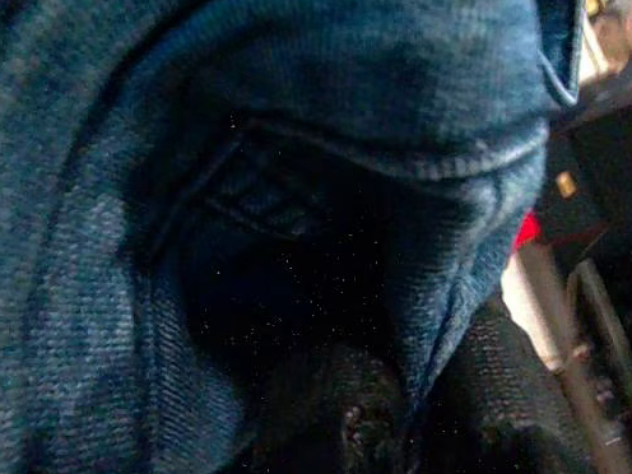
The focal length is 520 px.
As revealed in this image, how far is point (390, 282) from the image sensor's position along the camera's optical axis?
0.208 ft

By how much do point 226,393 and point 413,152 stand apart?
0.178 ft

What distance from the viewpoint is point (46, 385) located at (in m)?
0.067

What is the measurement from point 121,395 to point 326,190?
41 mm

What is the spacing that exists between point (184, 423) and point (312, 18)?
63 mm

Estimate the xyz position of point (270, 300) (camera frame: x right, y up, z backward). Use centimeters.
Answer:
(-0.7, -1.0, -8.6)

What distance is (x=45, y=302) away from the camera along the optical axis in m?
0.066

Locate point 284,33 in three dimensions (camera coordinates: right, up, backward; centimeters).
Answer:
(-0.3, 2.2, -5.5)

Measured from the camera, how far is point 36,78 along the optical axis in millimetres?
56

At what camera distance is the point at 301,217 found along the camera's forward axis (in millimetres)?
76

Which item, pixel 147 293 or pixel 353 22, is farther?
pixel 147 293

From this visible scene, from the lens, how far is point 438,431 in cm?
6.4

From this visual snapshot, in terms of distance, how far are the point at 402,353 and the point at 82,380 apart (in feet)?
0.138

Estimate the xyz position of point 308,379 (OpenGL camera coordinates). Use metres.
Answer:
(-0.001, -0.018, -0.065)

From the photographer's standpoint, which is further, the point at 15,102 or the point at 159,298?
the point at 159,298

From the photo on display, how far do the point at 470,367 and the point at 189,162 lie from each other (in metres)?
0.045

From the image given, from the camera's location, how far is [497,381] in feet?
0.198

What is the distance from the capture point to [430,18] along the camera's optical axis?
0.050 meters

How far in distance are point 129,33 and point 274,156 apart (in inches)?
0.88

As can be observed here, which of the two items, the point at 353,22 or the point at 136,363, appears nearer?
the point at 353,22

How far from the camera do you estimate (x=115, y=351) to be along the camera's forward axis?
0.242 ft
